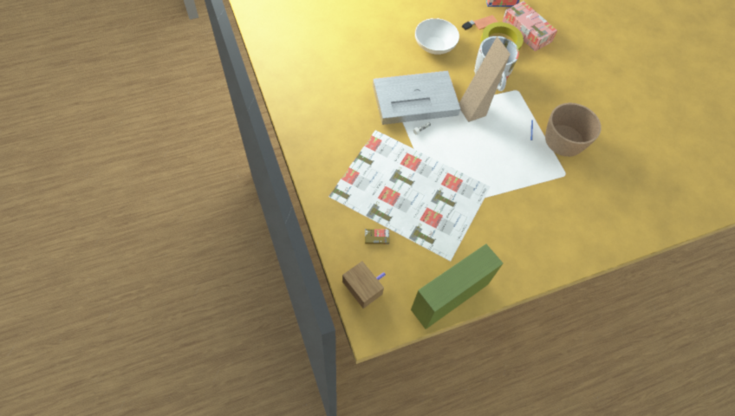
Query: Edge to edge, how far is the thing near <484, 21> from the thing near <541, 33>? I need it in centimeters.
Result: 1.4
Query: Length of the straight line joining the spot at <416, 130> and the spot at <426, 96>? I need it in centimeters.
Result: 9.8
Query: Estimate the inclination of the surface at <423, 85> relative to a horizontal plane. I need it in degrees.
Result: 1
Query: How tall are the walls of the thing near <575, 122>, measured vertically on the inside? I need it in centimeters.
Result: 6.5
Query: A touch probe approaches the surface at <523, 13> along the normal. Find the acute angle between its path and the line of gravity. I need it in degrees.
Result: 0
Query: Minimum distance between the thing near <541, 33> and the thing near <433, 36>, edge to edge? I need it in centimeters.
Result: 15.6
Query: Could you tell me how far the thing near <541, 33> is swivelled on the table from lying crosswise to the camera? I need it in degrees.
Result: 55
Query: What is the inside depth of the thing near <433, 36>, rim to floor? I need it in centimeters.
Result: 3.5
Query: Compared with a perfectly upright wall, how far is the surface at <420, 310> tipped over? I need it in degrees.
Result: 0
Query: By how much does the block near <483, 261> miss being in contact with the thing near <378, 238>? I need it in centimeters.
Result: 13.7
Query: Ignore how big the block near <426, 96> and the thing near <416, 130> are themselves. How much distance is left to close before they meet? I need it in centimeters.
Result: 1.5
